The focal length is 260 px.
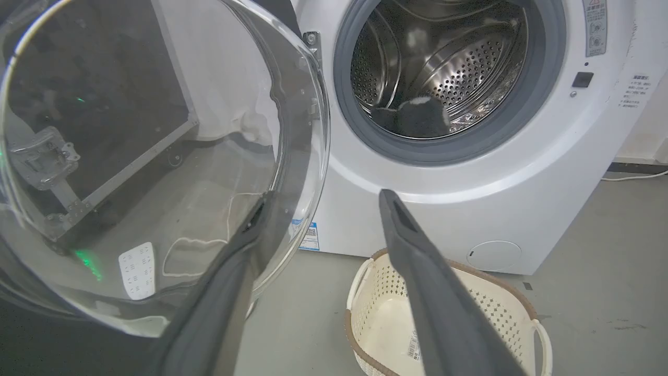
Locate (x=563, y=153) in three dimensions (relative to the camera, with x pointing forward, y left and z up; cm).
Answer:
(41.1, -38.8, 4.8)

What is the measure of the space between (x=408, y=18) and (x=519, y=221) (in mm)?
560

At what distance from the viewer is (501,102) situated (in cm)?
42.8

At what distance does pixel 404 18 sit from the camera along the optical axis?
25.96 inches

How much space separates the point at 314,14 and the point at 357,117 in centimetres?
17.7

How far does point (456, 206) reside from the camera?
0.516 metres

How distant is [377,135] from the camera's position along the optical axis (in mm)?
480

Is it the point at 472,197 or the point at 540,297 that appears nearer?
the point at 472,197

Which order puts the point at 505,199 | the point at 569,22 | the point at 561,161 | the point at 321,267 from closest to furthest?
the point at 569,22
the point at 561,161
the point at 505,199
the point at 321,267

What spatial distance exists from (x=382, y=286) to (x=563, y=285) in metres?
0.460

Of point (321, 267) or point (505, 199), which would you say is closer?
point (505, 199)

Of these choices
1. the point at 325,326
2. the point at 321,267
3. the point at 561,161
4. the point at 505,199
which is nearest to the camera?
the point at 561,161

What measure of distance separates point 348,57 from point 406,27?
1.288 ft

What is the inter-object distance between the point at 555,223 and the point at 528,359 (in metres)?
0.268

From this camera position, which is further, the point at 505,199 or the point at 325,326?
the point at 325,326

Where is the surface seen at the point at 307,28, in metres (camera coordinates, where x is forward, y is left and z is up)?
(0.395, 0.037, 0.240)

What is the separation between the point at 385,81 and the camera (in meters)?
0.769

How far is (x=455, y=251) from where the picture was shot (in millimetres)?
598

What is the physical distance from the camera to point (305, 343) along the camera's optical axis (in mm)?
539

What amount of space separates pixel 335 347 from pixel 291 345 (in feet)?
0.306

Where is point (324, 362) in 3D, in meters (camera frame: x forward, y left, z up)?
(0.509, 0.013, -0.365)

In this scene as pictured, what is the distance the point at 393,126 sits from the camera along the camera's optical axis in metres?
0.583

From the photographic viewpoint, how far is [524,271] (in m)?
0.599
